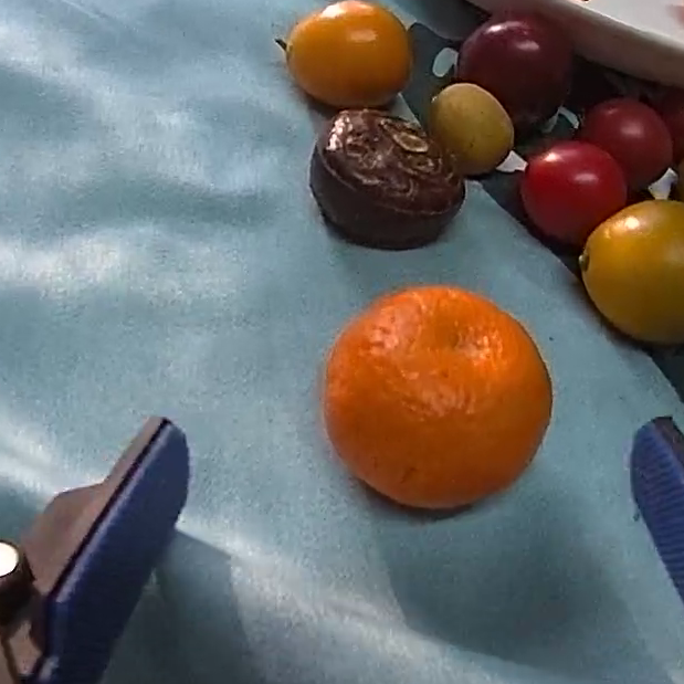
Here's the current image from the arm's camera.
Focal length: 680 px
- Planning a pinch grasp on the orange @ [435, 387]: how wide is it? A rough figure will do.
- 4 cm
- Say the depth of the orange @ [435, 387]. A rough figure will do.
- 12 cm
